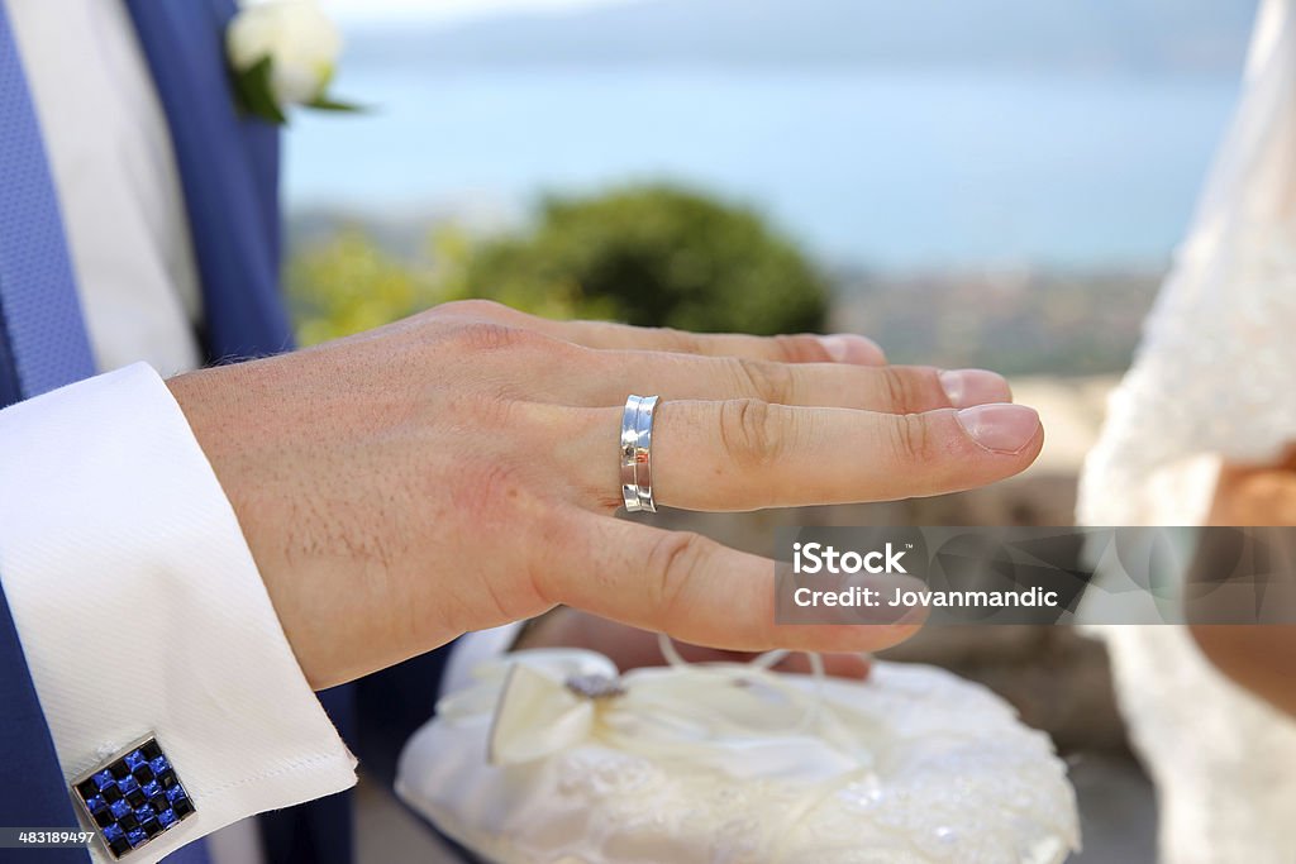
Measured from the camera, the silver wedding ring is 32.1 centimetres away.
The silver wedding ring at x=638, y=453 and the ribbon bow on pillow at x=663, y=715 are 8.7 centimetres apart.
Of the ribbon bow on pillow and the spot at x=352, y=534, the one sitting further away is the ribbon bow on pillow.
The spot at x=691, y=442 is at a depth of 32.4 centimetres.
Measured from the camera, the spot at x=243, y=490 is 30.5 centimetres away.
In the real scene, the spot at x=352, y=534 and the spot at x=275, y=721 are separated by 3.6 centimetres, point to point.
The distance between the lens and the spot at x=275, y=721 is 30.5 centimetres.
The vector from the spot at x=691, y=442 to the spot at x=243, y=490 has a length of 8.1 centimetres.
